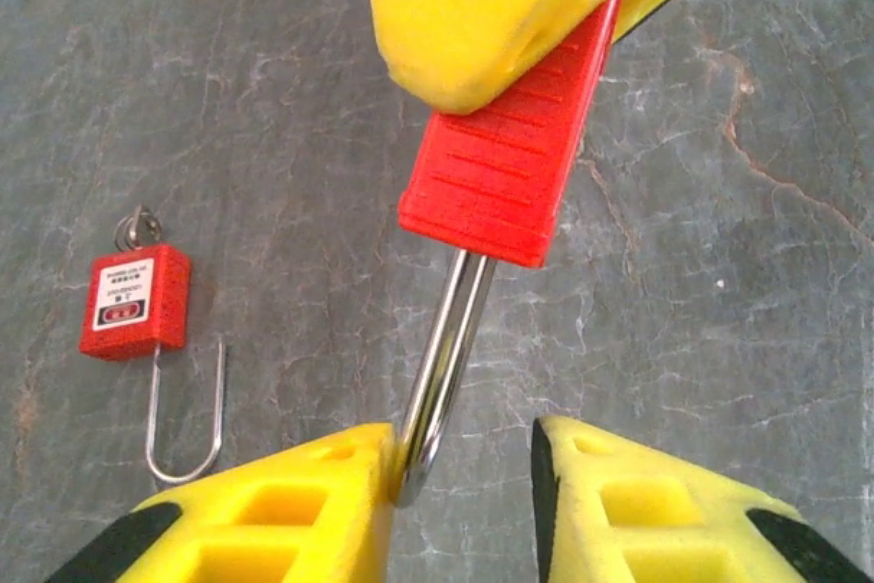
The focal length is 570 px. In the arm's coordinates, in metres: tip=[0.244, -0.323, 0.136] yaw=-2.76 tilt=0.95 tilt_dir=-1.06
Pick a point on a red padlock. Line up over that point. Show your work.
Red padlock: at (503, 173)
Going straight down, the gripper lands at: (460, 448)
Gap right in the image: about 0.013 m
Gap up in the image: about 0.029 m
Image right, in the arm's axes = (cos(yaw), sin(yaw)) = (cos(-2.76), sin(-2.76)) = (-0.928, -0.372)
Image up, in the arm's axes = (-sin(yaw), cos(yaw)) = (0.372, -0.928)
Move = gap right * image right + gap up * image up = 0.013 * (-0.928, -0.372) + 0.029 * (0.372, -0.928) = (-0.001, -0.032) m
Goal = tip + move = (0.244, -0.323) + (-0.001, -0.032) = (0.243, -0.355) m
Distance to move = sqrt((-0.001)^2 + (-0.032)^2) = 0.032 m
Already lined up (within 0.02 m)? 0.032 >= 0.02, so no
